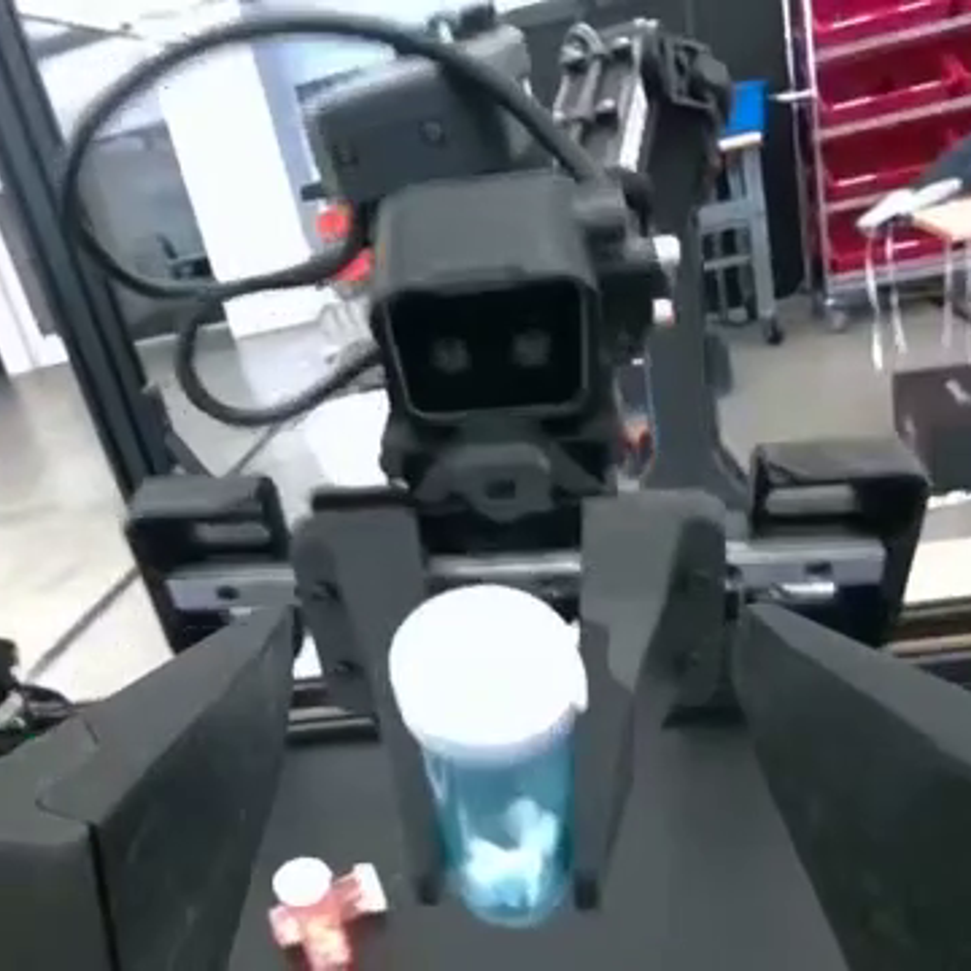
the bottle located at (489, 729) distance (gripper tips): 0.016 metres
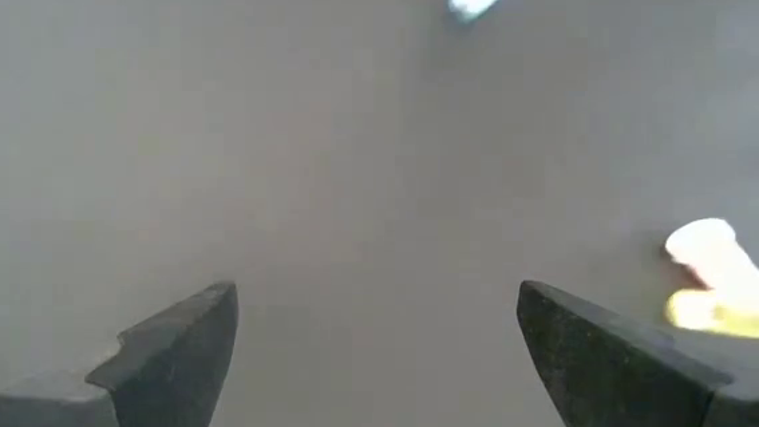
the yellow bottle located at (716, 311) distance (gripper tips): 0.243 metres
